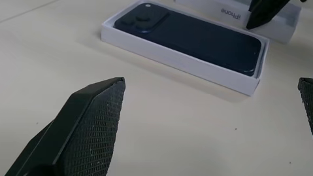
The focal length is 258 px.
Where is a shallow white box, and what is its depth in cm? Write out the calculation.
Position in the image: (165, 53)
Endpoints: (110, 18), (261, 68)
Size in the image = √((261 − 110)² + (68 − 18)²) = 159 px
Real size ≈ 17.0 cm
Distance from the camera = focal length × real size ÷ size in the image = 258 × 17.0 ÷ 159 = 27.6 cm
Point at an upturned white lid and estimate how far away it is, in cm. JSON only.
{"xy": [229, 10], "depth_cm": 37.1}
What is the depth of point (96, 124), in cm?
7.4
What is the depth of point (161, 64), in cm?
26.5
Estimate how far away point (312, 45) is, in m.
0.368
